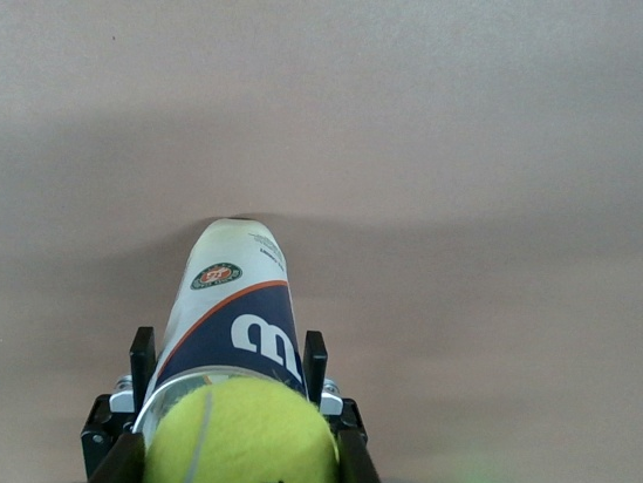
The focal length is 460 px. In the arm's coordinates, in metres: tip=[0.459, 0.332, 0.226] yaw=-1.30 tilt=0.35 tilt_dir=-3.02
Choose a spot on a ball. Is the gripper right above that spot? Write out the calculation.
Ball: at (244, 469)
Spot straight below the gripper: (268, 235)
Gap right in the picture ≈ 0.005 m, after correcting for the viewing angle (in raw pixels, the point is left of the landing spot)
Gap up in the picture ≈ 0.022 m, after correcting for the viewing angle (in raw pixels, the point is below the landing spot)
Picture right, in the arm's axes = (cos(yaw), sin(yaw)) = (cos(-1.30), sin(-1.30)) = (0.267, -0.964)
Picture up, in the arm's axes = (-sin(yaw), cos(yaw)) = (0.964, 0.267)
Move = gap right * picture right + gap up * picture up = 0.005 * (0.267, -0.964) + 0.022 * (0.964, 0.267) = (0.023, 0.001) m
Goal = tip + move = (0.459, 0.332) + (0.023, 0.001) = (0.482, 0.333) m
Length of the move = sqrt(0.023^2 + 0.001^2) = 0.023 m
Lined up (within 0.02 m)? 0.023 >= 0.02, so no
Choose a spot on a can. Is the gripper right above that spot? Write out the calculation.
Can: at (233, 304)
Spot straight below the gripper: (268, 235)
Gap right in the picture ≈ -0.009 m
Gap up in the picture ≈ 0.025 m, after correcting for the viewing angle (in raw pixels, the point is below the landing spot)
Picture right, in the arm's axes = (cos(yaw), sin(yaw)) = (cos(-1.30), sin(-1.30)) = (0.267, -0.964)
Picture up, in the arm's axes = (-sin(yaw), cos(yaw)) = (0.964, 0.267)
Move = gap right * picture right + gap up * picture up = -0.009 * (0.267, -0.964) + 0.025 * (0.964, 0.267) = (0.022, 0.015) m
Goal = tip + move = (0.459, 0.332) + (0.022, 0.015) = (0.481, 0.347) m
Length of the move = sqrt(0.022^2 + 0.015^2) = 0.027 m
Lined up (within 0.02 m)? 0.027 >= 0.02, so no
